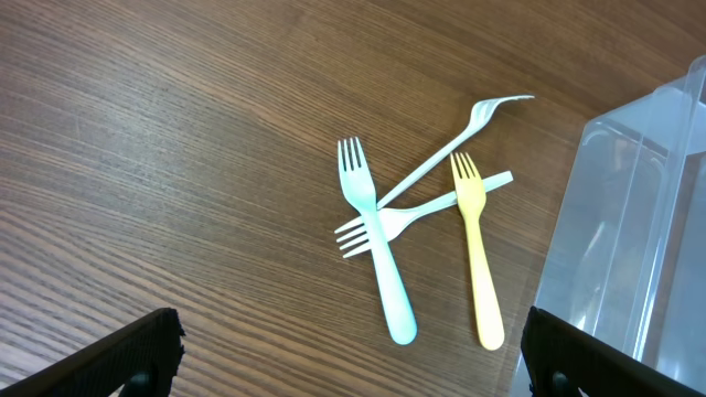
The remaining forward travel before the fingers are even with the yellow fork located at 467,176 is 20 cm.
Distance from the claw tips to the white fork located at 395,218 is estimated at 18 cm.
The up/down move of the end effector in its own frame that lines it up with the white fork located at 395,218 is 6 cm down.
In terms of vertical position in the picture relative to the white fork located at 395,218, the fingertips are further down.
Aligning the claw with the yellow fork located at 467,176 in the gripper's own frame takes 9 cm right and 4 cm down.
